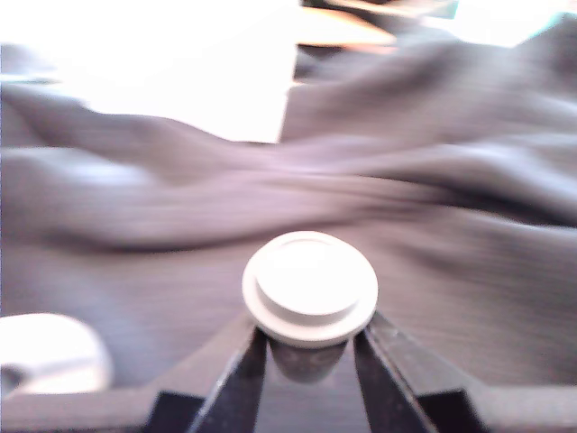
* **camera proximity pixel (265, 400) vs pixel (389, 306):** pixel (265, 400)
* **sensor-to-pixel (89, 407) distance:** 56 millimeters
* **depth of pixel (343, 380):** 168 millimeters
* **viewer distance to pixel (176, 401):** 63 millimeters
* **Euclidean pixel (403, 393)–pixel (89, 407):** 56 millimeters
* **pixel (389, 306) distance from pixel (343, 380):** 43 millimeters
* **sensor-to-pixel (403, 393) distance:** 81 millimeters
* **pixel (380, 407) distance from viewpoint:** 98 millimeters
